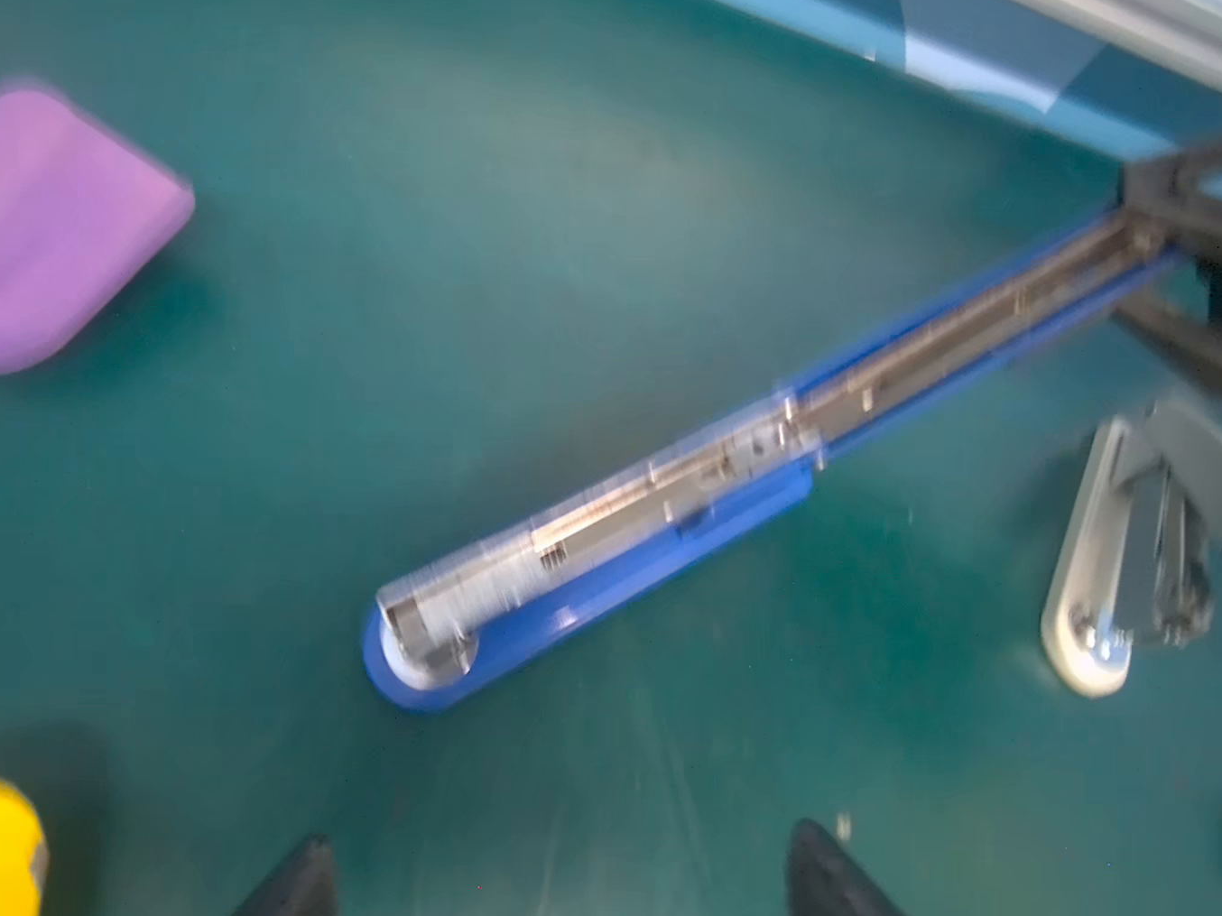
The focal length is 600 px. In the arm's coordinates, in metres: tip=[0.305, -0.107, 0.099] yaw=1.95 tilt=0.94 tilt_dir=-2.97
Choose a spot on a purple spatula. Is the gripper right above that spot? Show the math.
Purple spatula: pixel (30, 215)
Spot straight below the gripper: (463, 835)
Offset right in the picture ≈ -0.146 m
Offset up in the picture ≈ 0.163 m
Picture right, in the arm's axes = (cos(yaw), sin(yaw)) = (cos(1.95), sin(1.95)) = (-0.370, 0.929)
Picture up, in the arm's axes = (-sin(yaw), cos(yaw)) = (-0.929, -0.370)
Move = offset right × picture right + offset up × picture up = -0.146 × (-0.370, 0.929) + 0.163 × (-0.929, -0.370) = (-0.097, -0.196) m
New position = tip + move = (0.305, -0.107) + (-0.097, -0.196) = (0.208, -0.303) m
Distance to move = √((-0.097)² + (-0.196)²) = 0.219 m
Lined up (within 0.02 m)? 0.219 ≥ 0.02, so no
